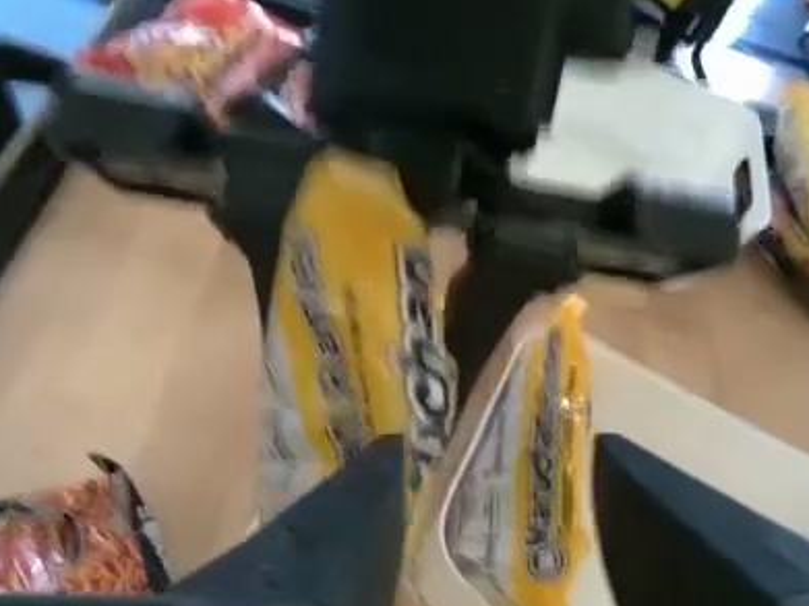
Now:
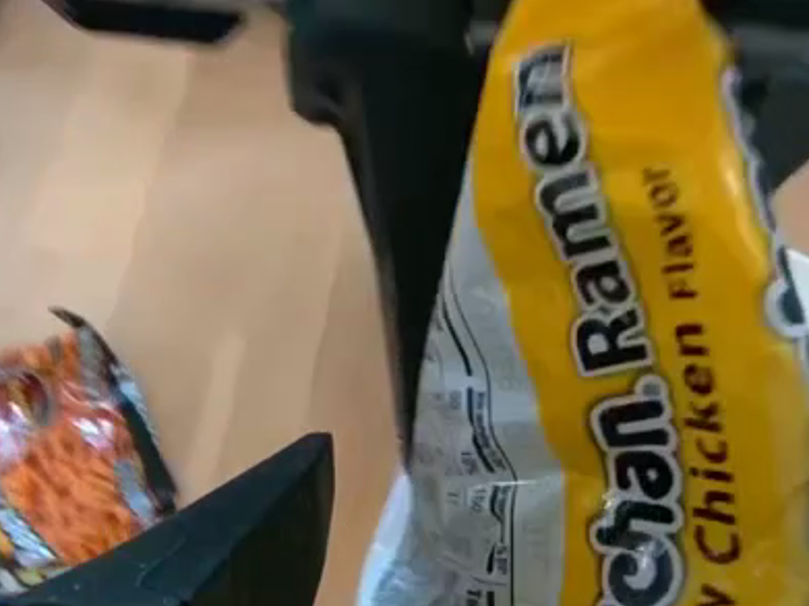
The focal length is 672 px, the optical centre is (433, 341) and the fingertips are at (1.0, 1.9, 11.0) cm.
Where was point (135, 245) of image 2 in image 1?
[163, 397]
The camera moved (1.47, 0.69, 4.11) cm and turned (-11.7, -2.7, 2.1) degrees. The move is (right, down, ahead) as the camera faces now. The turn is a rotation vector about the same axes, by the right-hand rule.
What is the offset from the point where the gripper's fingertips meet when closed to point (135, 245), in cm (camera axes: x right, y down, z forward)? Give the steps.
Same point in image 1: (163, 397)
Lens distortion: small
Corrected for the turn = (163, 397) rotated by (11.7, 2.7, -2.1) degrees = (198, 269)
Disparity in x = 198 - 135 = 63 px
Pixels from centre = 198 - 433 = -235 px
Depth = (focal length * move right - pixels from centre * move ahead) / disparity = (672 * 1.47 - (-235) * 4.11) / 63 = (987.84 - (-965.85)) / 63 = 1953.69 / 63 = 31.0 cm
Right of the camera ~ -13.9 cm
Down from the camera ~ -4.5 cm
From the fingertips = (right, down, depth) - fingertips = (-13.9, -4.5, 31.0) - (1.0, 1.9, 11.0) = (-14.9, -6.4, 20.0) cm
Is that point where the fingertips would close? no
